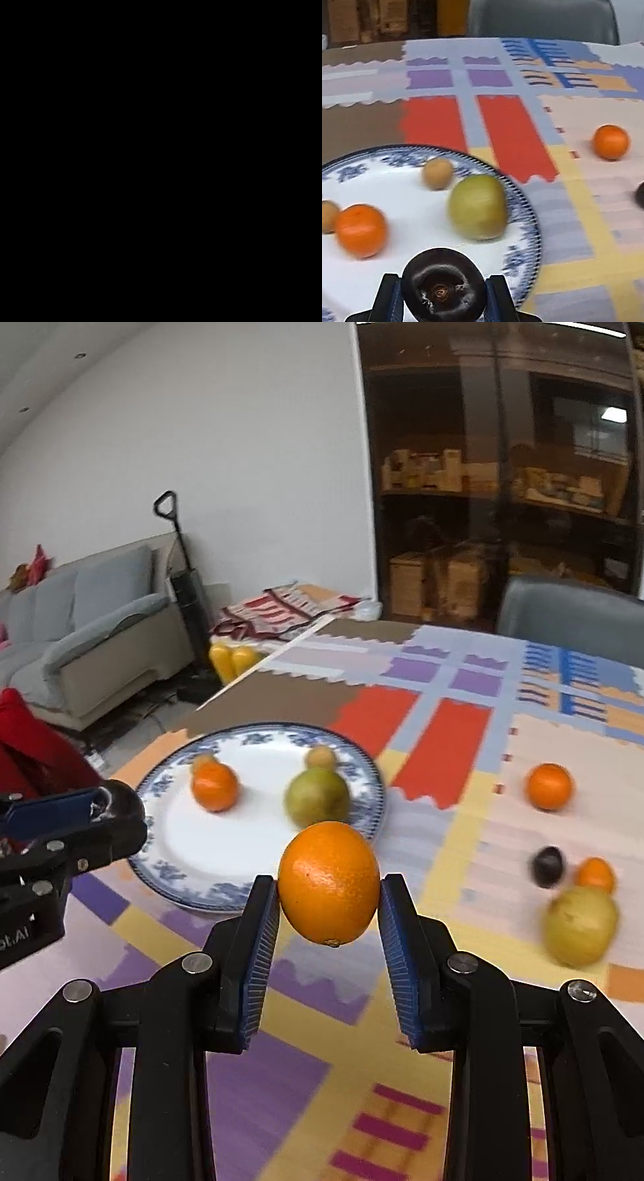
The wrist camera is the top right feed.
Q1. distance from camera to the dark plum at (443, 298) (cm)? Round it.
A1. About 11 cm.

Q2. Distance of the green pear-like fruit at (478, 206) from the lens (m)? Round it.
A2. About 0.25 m.

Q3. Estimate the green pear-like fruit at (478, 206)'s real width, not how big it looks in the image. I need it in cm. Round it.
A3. About 4 cm.

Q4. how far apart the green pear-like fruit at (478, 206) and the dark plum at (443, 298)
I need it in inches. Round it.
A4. About 6 in.

